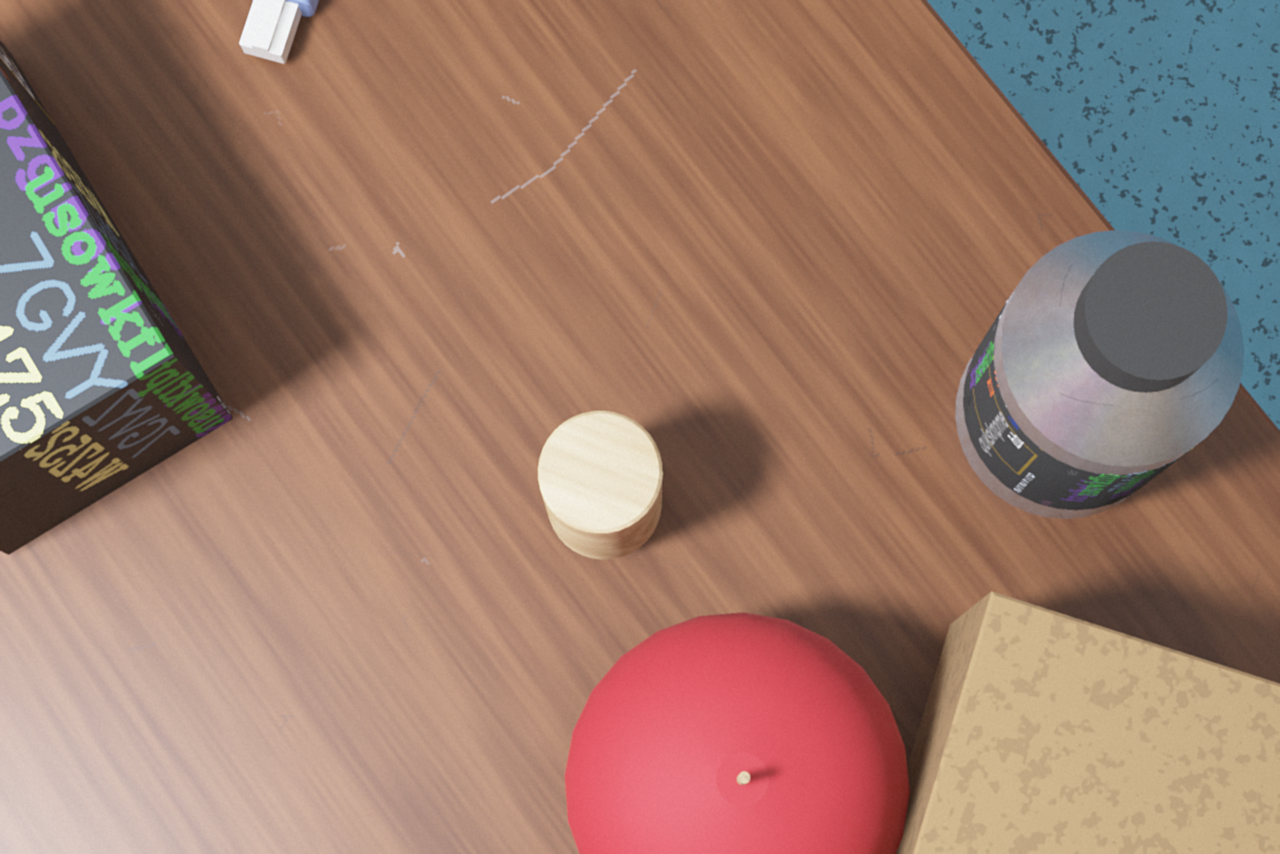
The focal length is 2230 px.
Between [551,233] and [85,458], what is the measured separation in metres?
0.135

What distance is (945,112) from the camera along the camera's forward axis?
596 mm

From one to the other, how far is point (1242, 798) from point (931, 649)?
0.101 meters

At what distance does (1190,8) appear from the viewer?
1.468 meters

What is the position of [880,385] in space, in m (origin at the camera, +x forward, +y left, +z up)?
(0.582, -0.063, 0.011)

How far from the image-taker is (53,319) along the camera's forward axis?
51.0 cm

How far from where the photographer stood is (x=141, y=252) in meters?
0.590

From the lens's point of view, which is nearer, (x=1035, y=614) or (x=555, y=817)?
(x=1035, y=614)

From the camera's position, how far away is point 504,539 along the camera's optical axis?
575mm

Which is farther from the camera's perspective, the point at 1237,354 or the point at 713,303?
the point at 713,303

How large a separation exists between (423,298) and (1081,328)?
0.617 feet

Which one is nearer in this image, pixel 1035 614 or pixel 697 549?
pixel 1035 614

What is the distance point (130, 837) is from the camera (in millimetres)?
561

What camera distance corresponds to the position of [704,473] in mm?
578

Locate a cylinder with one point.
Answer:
[601,484]

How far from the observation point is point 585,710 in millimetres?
521

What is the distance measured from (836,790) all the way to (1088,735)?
57 mm

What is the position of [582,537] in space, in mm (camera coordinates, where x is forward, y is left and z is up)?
(539, 14, -27)
